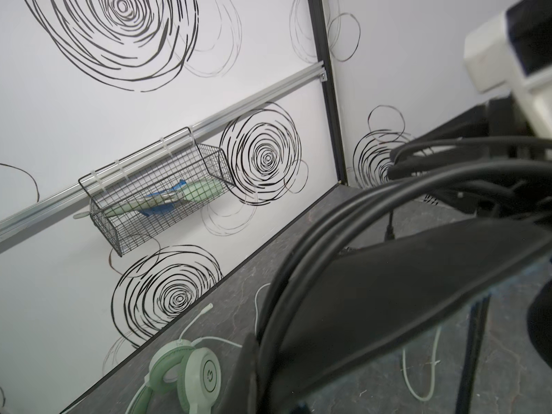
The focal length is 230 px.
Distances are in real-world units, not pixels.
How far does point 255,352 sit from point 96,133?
59.2cm

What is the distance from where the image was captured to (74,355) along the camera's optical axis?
1.834 ft

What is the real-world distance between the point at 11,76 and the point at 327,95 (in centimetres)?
81.3

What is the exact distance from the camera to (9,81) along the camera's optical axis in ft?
1.288

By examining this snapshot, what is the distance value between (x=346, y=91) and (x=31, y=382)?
1.164 metres

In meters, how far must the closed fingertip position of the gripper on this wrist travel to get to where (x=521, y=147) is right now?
0.214

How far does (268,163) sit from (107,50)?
1.584 feet

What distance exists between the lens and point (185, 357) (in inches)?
17.64

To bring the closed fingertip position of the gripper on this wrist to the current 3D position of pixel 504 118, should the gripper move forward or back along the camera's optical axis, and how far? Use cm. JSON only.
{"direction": "forward", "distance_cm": 9.5}

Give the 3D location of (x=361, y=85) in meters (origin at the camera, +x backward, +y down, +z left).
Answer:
(-0.765, -0.365, -0.273)

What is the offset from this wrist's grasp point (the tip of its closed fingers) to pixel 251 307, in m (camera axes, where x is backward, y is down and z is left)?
(-0.523, 0.200, 0.061)

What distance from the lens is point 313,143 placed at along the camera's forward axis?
0.884 metres

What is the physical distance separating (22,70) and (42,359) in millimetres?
597

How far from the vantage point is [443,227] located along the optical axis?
0.086 meters

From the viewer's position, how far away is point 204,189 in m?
0.473

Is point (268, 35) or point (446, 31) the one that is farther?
point (268, 35)

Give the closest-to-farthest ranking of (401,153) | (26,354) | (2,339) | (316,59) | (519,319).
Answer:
(401,153) → (519,319) → (2,339) → (26,354) → (316,59)

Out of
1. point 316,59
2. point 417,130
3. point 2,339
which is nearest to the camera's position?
point 2,339

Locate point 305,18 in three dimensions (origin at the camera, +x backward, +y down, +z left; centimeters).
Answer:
(-73.4, -55.0, -8.9)

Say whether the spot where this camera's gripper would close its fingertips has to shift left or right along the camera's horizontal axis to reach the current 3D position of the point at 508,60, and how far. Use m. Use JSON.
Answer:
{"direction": "right", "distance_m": 0.136}

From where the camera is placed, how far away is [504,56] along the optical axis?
13.8 centimetres

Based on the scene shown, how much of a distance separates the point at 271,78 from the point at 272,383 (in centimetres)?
76.6

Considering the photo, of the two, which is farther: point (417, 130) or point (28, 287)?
point (417, 130)

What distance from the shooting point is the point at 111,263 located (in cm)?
57.1

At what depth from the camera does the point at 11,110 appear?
402mm

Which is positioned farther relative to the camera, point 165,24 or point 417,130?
point 417,130

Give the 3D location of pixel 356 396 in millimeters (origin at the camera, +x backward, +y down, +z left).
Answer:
(-403, 307, -138)
